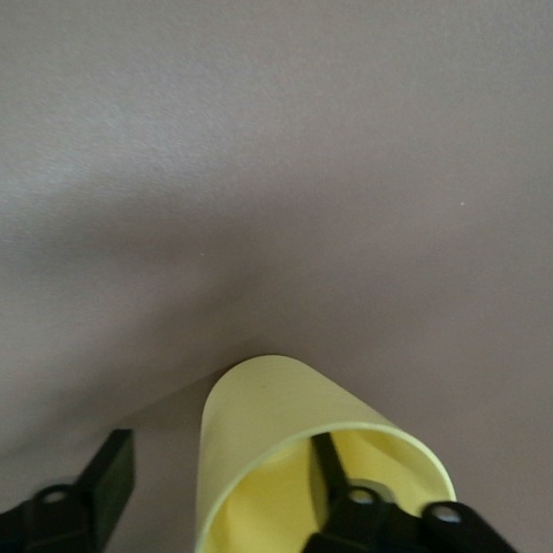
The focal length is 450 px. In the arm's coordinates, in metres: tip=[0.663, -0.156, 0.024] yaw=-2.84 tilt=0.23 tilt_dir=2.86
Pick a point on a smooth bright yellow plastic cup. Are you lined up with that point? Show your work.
Smooth bright yellow plastic cup: at (275, 444)
Spot straight below the gripper: (213, 413)
Error right in the picture ≈ 0.010 m
Error up in the picture ≈ 0.027 m (as if seen from straight overhead; perspective puts the point's pixel below the landing spot)
Picture right, in the arm's axes = (cos(yaw), sin(yaw)) = (cos(-2.84), sin(-2.84)) = (-0.955, -0.297)
Picture up, in the arm's axes = (-sin(yaw), cos(yaw)) = (0.297, -0.955)
Move = error right · picture right + error up · picture up = 0.010 · (-0.955, -0.297) + 0.027 · (0.297, -0.955) = (-0.002, -0.029) m
Target = tip + move = (0.663, -0.156) + (-0.002, -0.029) = (0.661, -0.185) m
Distance to move = √((-0.002)² + (-0.029)²) = 0.029 m
Lined up (within 0.02 m)? 0.029 ≥ 0.02, so no
